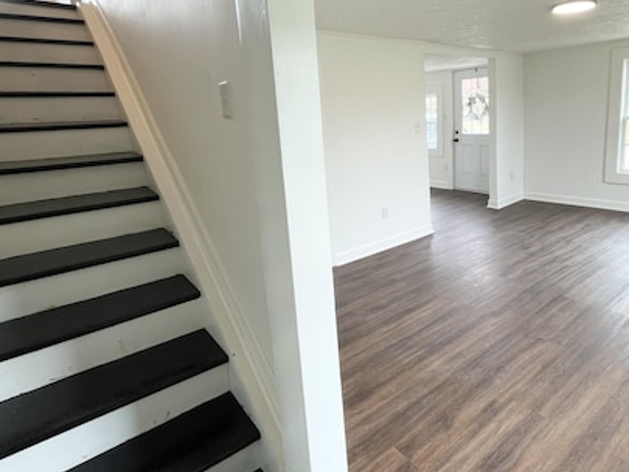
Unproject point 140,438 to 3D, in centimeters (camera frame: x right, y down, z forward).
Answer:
(-53, 63, 155)

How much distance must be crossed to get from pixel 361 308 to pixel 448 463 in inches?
56.9

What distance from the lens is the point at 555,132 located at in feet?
17.1

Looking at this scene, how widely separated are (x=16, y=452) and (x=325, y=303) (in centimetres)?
91

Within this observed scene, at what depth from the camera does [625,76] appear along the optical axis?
437 centimetres

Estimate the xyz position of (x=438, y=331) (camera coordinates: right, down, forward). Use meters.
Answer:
(0.81, 0.60, 2.70)

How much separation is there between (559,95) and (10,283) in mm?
5807

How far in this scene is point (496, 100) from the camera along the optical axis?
16.7ft

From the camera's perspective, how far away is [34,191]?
2.02 m

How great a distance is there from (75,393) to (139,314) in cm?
28

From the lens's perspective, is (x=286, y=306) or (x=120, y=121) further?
(x=120, y=121)

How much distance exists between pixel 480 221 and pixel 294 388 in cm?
426

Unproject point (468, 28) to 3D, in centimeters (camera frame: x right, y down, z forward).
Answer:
(140, -189, 350)

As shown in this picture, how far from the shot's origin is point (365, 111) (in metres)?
3.88

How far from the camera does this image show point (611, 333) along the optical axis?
7.93 feet

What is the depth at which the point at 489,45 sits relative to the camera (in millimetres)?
4501

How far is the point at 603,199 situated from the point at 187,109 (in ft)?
17.4

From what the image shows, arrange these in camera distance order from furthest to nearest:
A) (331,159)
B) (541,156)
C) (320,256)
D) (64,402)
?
(541,156), (331,159), (64,402), (320,256)

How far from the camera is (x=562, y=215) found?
16.0 feet

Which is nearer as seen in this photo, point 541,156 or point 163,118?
point 163,118

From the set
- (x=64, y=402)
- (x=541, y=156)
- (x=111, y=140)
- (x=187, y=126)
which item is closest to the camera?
(x=64, y=402)

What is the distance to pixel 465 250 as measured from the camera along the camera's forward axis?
160 inches

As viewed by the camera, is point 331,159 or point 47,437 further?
point 331,159
